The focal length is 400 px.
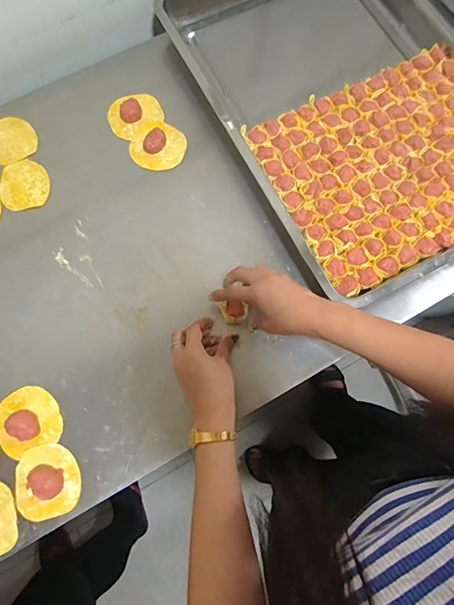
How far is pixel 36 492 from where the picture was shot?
0.463 m

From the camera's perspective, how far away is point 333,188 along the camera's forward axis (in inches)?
21.85

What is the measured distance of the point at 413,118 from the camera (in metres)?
0.585

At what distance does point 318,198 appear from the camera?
21.69 inches

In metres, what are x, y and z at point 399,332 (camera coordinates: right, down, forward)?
(0.168, 0.029, 0.388)

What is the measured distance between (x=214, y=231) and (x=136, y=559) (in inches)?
42.33

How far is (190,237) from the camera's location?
56.9 cm

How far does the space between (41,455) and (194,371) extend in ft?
0.723

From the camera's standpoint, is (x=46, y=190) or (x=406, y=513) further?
(x=46, y=190)

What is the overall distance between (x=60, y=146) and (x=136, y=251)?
0.209m

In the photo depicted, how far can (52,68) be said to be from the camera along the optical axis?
2.127 feet

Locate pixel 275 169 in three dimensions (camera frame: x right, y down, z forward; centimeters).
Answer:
(6.9, -19.0, 56.6)

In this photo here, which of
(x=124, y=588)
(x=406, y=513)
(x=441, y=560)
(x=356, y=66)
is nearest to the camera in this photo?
(x=441, y=560)

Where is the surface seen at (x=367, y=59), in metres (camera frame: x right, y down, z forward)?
(0.241, -0.416, 0.677)

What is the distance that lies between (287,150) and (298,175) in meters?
0.044

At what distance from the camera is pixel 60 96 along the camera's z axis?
622 millimetres

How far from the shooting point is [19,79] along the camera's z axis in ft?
2.089

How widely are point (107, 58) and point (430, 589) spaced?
0.766 meters

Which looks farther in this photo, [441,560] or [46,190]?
[46,190]

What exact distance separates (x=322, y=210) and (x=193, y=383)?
29.2 centimetres

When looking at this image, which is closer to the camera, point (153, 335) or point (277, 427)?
point (153, 335)

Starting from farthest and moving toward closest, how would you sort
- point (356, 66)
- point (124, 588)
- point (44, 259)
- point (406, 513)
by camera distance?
point (124, 588) > point (356, 66) > point (44, 259) > point (406, 513)

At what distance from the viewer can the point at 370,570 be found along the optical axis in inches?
8.06
